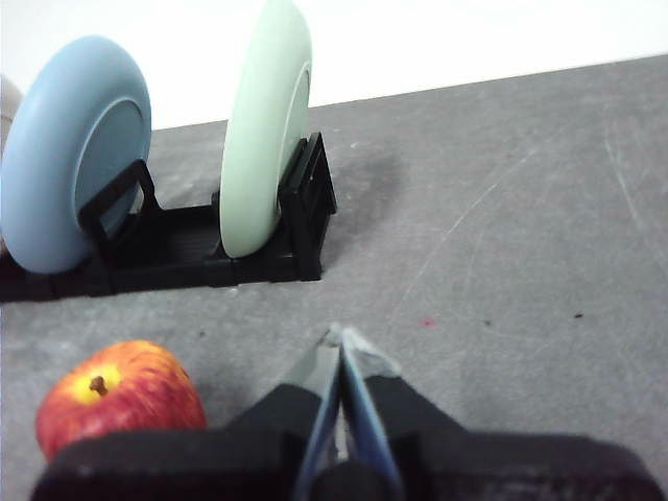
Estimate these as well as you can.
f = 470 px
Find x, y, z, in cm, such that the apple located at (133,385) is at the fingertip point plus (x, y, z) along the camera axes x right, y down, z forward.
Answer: (-9.6, 3.7, 8.3)
